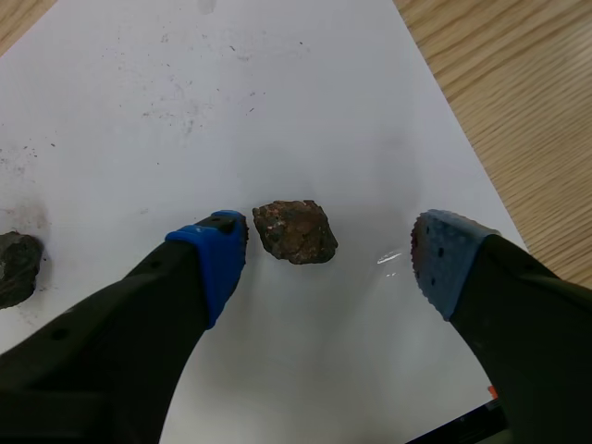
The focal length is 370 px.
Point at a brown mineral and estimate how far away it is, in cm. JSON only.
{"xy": [296, 231], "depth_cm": 10.5}
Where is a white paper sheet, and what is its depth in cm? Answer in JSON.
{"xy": [278, 84], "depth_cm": 10.6}
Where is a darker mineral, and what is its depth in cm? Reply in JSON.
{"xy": [14, 268], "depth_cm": 11.7}
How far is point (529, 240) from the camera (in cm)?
12.5
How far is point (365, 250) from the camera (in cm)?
12.7
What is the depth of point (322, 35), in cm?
10.1
